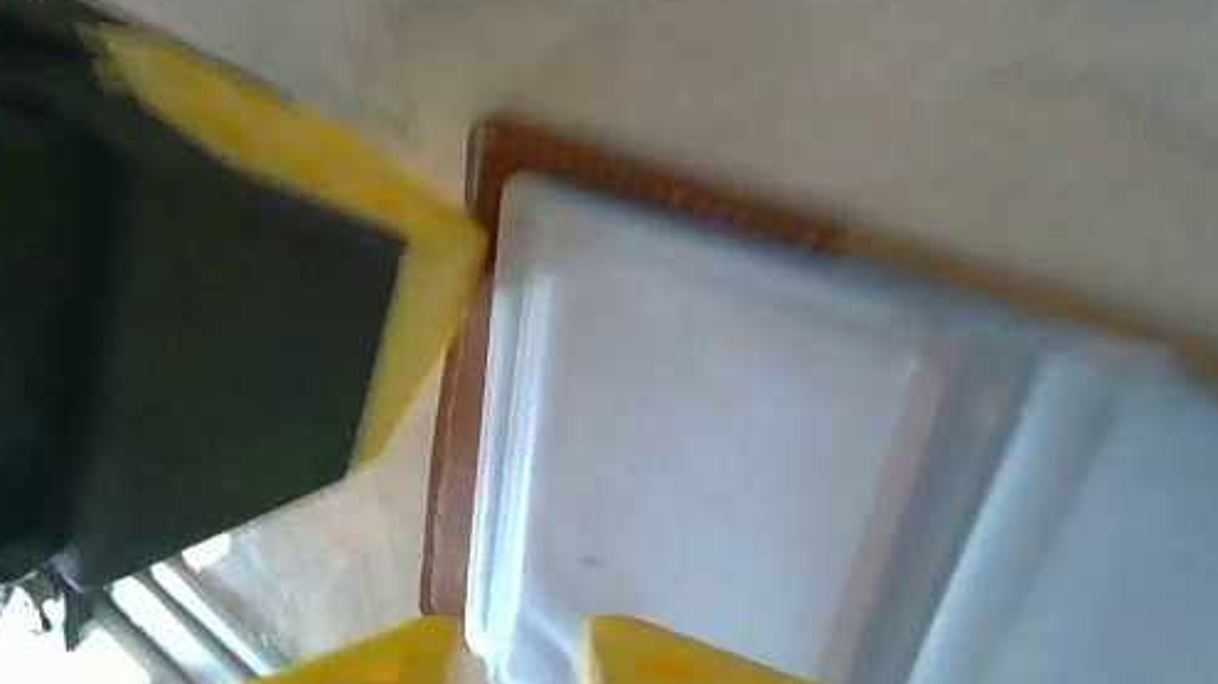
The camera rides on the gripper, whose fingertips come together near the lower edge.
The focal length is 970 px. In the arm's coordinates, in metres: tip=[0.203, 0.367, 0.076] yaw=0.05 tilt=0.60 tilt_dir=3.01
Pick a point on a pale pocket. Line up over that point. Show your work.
Pale pocket: pixel (717, 421)
Going straight down, the gripper lands at: (732, 440)
Offset right in the picture ≈ -0.003 m
Offset up in the picture ≈ 0.002 m
Picture right, in the arm's axes = (cos(yaw), sin(yaw)) = (cos(0.05), sin(0.05)) = (0.999, 0.050)
Picture up, in the arm's axes = (-sin(yaw), cos(yaw)) = (-0.050, 0.999)
Move = offset right · picture right + offset up · picture up = -0.003 · (0.999, 0.050) + 0.002 · (-0.050, 0.999) = (-0.003, 0.002) m
Goal = tip + move = (0.203, 0.367) + (-0.003, 0.002) = (0.200, 0.369) m
Length of the move = √((-0.003)² + 0.002²) = 0.004 m
Lined up already (within 0.02 m)? 0.004 < 0.02, so yes
